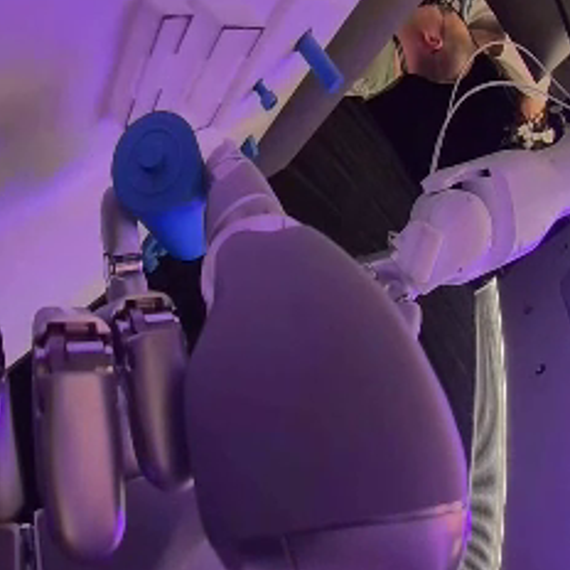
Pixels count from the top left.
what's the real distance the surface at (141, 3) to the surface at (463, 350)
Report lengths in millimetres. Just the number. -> 2741
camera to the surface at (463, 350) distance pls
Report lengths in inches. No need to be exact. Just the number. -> 94
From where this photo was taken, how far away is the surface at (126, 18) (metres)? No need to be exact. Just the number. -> 0.10
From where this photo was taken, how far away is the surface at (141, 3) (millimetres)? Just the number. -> 104
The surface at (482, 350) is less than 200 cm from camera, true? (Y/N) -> N.
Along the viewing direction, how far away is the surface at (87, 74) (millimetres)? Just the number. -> 107
